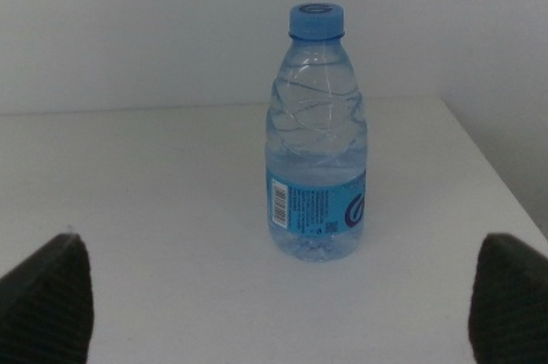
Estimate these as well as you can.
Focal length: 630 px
<question>Hey, is the bottle within 40 cm of your fingertips right now? Yes or no?</question>
<answer>Yes</answer>
